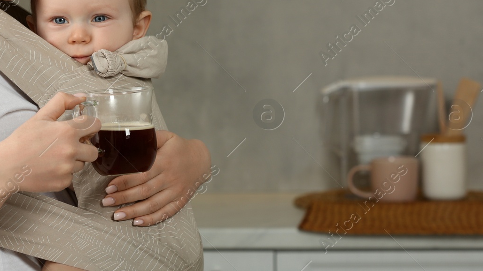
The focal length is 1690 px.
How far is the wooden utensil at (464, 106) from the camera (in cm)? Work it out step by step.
Opposite edges: (471, 79), (452, 135)
Real span: about 12.8 cm
Span in the image = sqrt((471 - 452)^2 + (135 - 79)^2) = 59 px
Depth = focal length * real span / span in the image = 1690 * 12.8 / 59 = 366.6 cm
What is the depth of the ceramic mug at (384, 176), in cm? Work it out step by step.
Opposite edges: (347, 178), (418, 178)
Real span: about 14.6 cm
Span in the image = 418 - 347 = 71 px
Depth = focal length * real span / span in the image = 1690 * 14.6 / 71 = 347.5 cm
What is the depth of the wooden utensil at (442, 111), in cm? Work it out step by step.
Opposite edges: (439, 81), (442, 134)
Real span: about 11.2 cm
Span in the image = sqrt((442 - 439)^2 + (134 - 81)^2) = 53 px
Depth = focal length * real span / span in the image = 1690 * 11.2 / 53 = 357.1 cm
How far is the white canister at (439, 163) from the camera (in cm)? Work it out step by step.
Opposite edges: (443, 134), (443, 200)
Real span: about 13.6 cm
Span in the image = 200 - 134 = 66 px
Depth = focal length * real span / span in the image = 1690 * 13.6 / 66 = 348.2 cm
